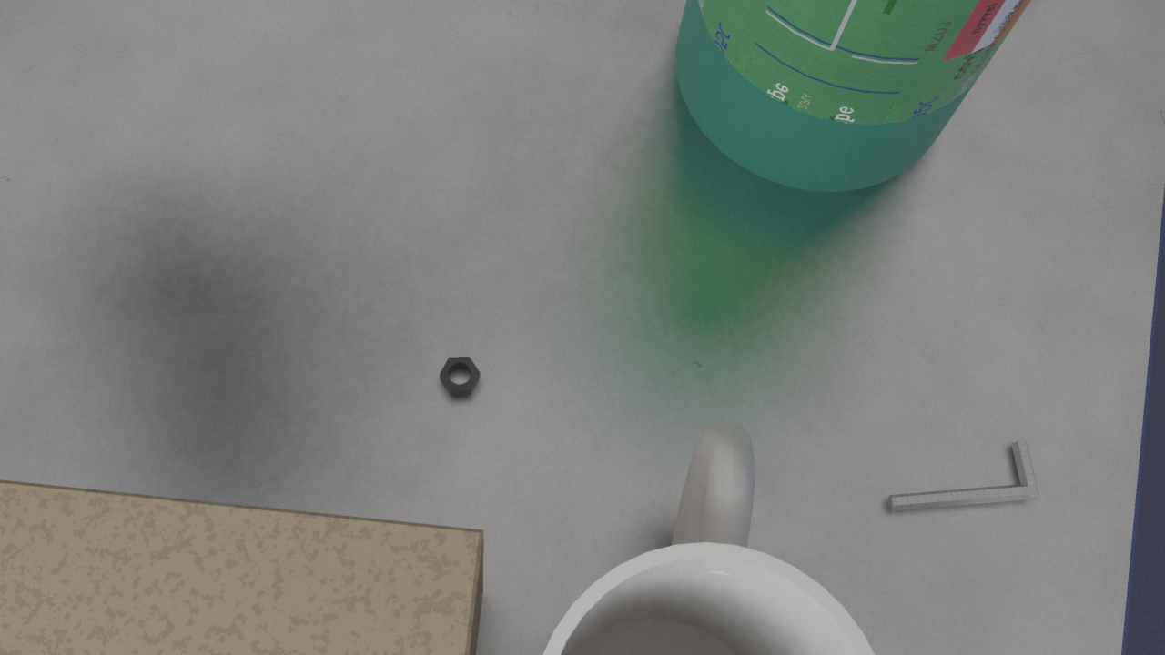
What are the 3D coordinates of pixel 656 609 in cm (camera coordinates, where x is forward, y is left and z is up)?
(30.8, -1.8, -7.0)

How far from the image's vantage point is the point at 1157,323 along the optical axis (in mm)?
1138

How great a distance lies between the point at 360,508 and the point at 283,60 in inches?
5.54

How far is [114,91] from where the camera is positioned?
37.1cm

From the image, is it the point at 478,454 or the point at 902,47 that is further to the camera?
the point at 478,454

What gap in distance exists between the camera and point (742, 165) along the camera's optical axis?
37.7 cm

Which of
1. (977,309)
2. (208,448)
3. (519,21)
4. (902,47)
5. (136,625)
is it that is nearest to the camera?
(136,625)

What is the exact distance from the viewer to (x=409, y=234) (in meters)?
0.362

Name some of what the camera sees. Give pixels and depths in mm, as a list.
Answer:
- hex key (976, 493): 342 mm
- nut (456, 365): 345 mm

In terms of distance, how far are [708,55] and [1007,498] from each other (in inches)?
5.83

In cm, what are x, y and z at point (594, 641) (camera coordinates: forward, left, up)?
(32.0, -0.3, -8.0)

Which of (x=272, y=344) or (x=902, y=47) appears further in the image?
(x=272, y=344)

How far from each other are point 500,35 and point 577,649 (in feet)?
0.614

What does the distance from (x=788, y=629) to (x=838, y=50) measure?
14.1 centimetres

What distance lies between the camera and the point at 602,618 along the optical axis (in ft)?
0.960

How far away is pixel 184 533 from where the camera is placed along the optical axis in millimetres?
248

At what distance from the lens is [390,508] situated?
33.3 centimetres

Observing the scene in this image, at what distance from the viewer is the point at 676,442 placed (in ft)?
1.132
